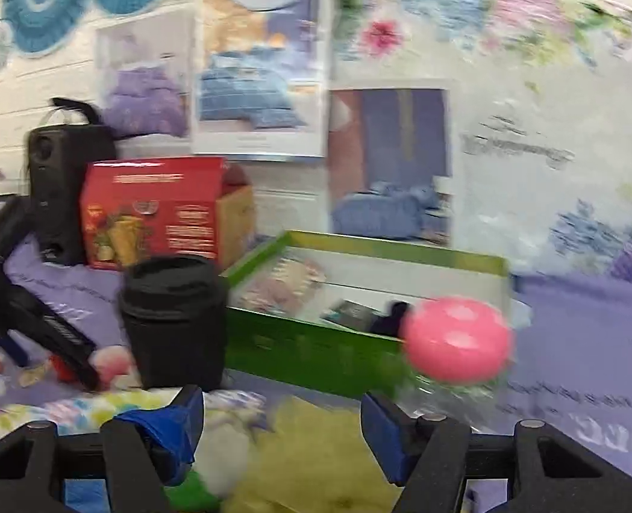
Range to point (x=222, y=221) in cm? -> 57.6 cm
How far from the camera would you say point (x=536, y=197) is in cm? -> 53.9 cm
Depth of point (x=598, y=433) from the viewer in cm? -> 30.2 cm
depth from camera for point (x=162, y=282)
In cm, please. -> 30.0 cm
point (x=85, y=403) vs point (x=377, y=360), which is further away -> point (x=377, y=360)
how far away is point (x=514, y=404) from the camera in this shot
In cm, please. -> 35.2 cm
